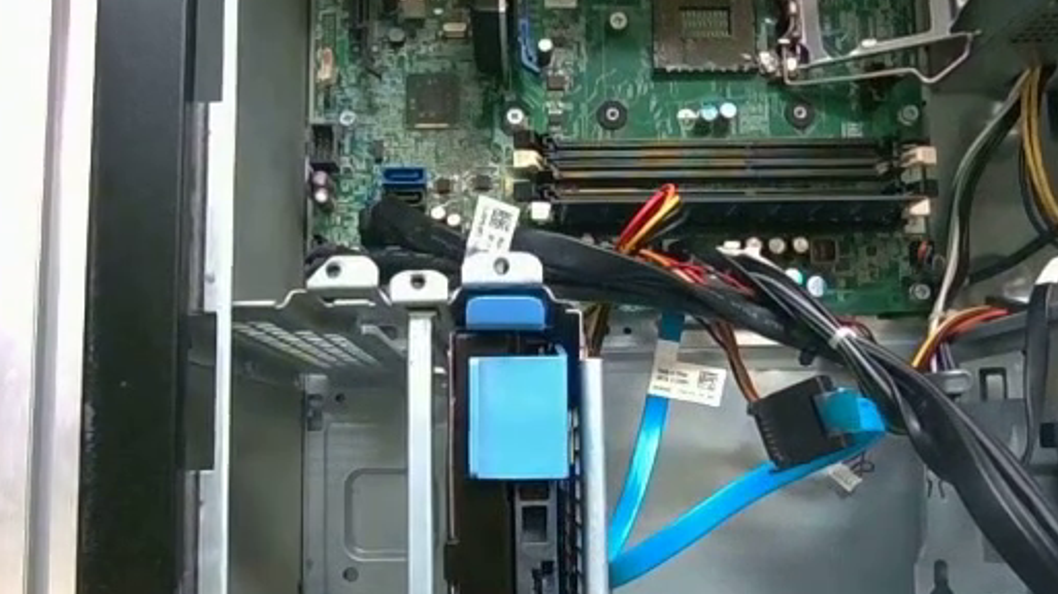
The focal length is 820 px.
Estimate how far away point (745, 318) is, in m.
0.260
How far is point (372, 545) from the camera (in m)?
0.325
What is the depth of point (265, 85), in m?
0.267
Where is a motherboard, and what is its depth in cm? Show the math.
Pixel: (557, 44)
Edges: (314, 91), (922, 91)
Size in pixels = 922 - 314 = 608 px
Actual size ≈ 24.3 cm
Distance = focal length × actual size / size in pixels = 820 × 24.3 / 608 = 32.8 cm
